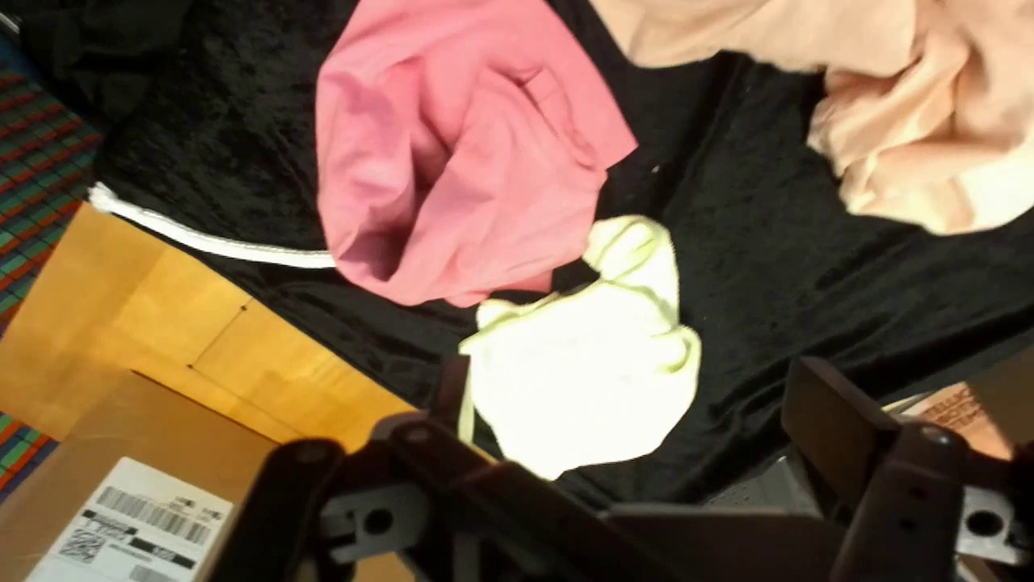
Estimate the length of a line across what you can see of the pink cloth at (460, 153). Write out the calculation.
True size ≈ 19.9 cm
Endpoints: (317, 153), (628, 153)
Apparent size = 628 − 317 = 311 px
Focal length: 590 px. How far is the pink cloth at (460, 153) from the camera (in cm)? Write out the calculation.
Depth = focal length × true size / apparent size = 590 × 19.9 / 311 = 37.8 cm
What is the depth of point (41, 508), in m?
0.456
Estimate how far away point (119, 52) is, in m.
1.230
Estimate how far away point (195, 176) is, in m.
0.441
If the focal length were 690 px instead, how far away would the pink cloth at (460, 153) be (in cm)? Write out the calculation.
Depth = focal length × true size / apparent size = 690 × 19.9 / 311 = 44.2 cm
